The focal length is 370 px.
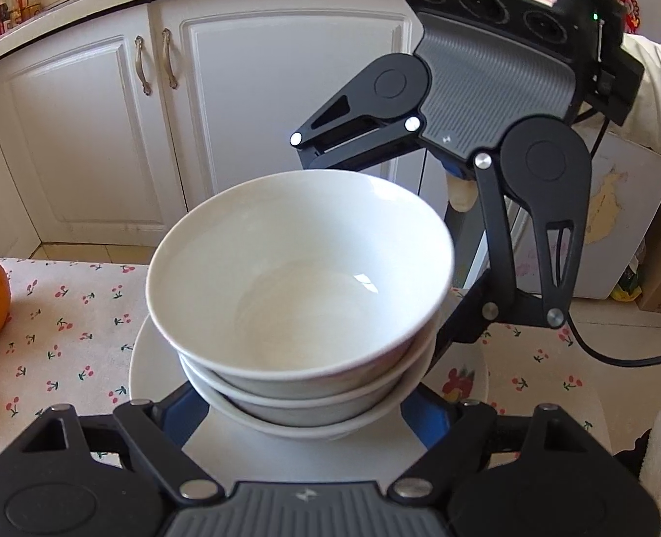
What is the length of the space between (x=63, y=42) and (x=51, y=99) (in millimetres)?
168

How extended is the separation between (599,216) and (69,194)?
1519mm

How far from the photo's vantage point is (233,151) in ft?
2.58

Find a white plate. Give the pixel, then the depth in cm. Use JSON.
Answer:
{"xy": [148, 372], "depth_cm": 16.0}

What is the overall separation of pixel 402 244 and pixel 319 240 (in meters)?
0.04

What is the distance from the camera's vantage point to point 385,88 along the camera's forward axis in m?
0.17

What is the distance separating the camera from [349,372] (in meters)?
0.09

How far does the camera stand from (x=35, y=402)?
0.17 m

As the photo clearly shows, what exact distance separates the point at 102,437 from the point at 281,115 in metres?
0.75

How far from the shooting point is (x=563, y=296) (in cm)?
11.8

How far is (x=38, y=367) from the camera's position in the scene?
19.5 cm

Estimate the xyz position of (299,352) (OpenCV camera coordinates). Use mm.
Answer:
(-11, 31, 134)

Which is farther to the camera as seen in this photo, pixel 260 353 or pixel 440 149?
pixel 440 149

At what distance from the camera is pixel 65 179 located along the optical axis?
82.5 centimetres

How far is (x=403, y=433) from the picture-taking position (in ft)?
0.56

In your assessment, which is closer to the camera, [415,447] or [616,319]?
[415,447]

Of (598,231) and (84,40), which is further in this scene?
(598,231)

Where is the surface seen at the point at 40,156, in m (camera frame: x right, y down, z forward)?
(-0.822, -0.345, 0.765)
